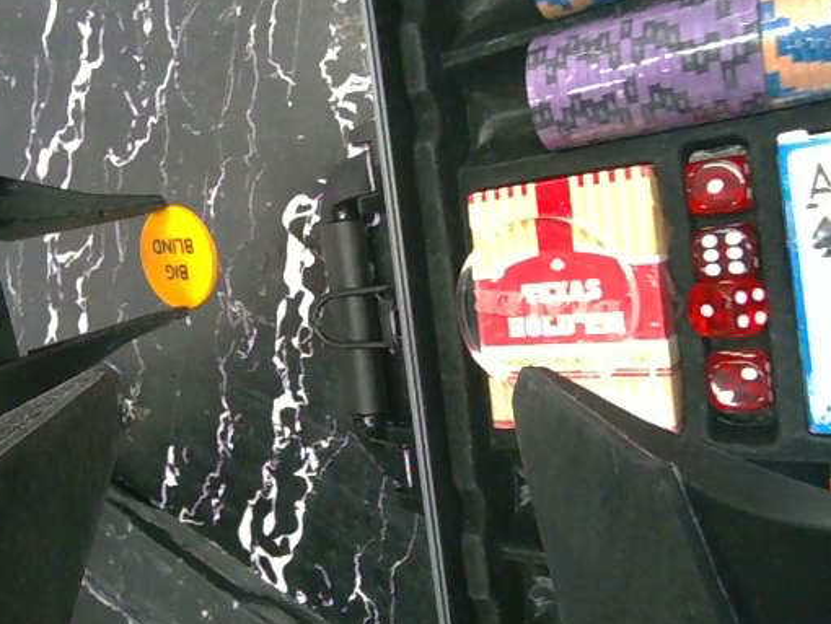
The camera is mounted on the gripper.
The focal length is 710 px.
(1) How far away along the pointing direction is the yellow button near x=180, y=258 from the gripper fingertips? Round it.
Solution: 14 cm
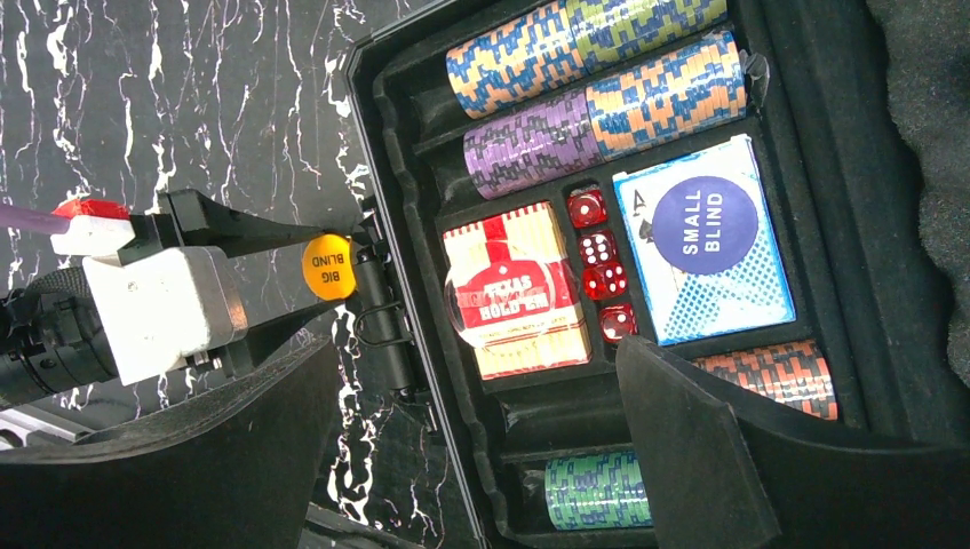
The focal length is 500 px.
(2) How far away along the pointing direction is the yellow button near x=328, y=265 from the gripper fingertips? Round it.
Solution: 16 cm
